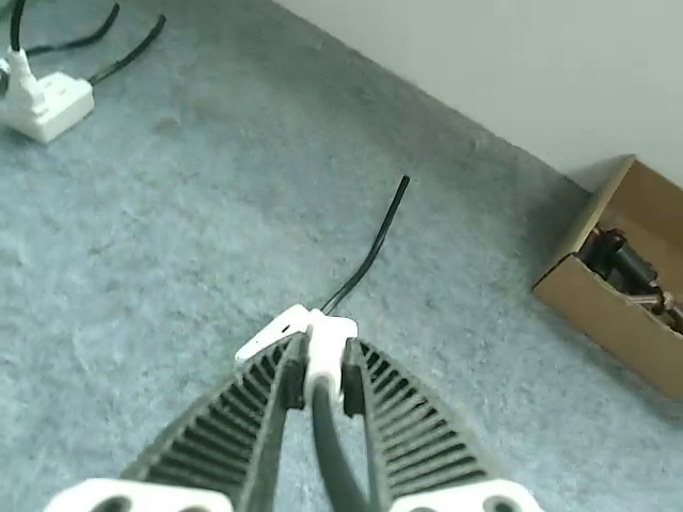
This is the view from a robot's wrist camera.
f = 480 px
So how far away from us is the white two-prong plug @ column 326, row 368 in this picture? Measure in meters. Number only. 0.115
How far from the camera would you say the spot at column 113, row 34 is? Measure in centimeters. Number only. 39.3
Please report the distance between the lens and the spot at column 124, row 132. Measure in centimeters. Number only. 33.5
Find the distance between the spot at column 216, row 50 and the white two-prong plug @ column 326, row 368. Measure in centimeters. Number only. 37.9
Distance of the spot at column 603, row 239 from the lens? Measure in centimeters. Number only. 37.1
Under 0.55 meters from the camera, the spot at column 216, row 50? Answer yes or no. yes
